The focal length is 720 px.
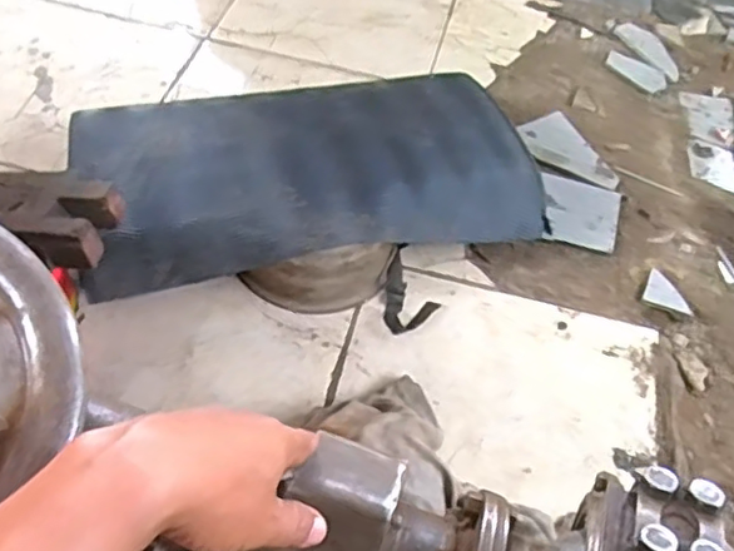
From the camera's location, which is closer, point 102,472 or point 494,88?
point 102,472

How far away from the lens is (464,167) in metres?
0.94

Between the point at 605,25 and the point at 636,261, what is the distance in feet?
1.74

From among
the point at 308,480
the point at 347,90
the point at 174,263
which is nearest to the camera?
the point at 308,480

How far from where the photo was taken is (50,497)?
0.902ft

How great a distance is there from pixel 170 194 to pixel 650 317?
0.65 meters

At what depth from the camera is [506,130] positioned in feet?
3.29

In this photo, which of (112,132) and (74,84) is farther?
(74,84)

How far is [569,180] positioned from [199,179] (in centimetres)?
54.3

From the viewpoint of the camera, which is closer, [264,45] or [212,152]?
[212,152]

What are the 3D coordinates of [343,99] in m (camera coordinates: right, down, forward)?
(-0.033, -0.248, 1.014)

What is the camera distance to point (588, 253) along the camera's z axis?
1028 millimetres

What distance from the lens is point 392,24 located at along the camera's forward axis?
1.27m

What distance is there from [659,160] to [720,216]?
5.11 inches

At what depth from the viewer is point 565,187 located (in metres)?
1.07

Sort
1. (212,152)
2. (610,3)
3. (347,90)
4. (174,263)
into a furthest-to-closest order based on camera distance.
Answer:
(610,3)
(347,90)
(212,152)
(174,263)

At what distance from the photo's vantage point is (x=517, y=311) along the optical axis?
0.96m

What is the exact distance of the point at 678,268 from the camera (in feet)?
3.36

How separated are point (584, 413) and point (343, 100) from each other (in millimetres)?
528

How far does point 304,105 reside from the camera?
1.00 meters

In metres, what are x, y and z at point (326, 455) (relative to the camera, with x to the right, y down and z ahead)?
(-0.025, 0.112, 0.449)

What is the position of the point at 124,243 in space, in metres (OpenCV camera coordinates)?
(-0.275, -0.036, 0.817)

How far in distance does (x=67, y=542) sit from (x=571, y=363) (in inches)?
29.83
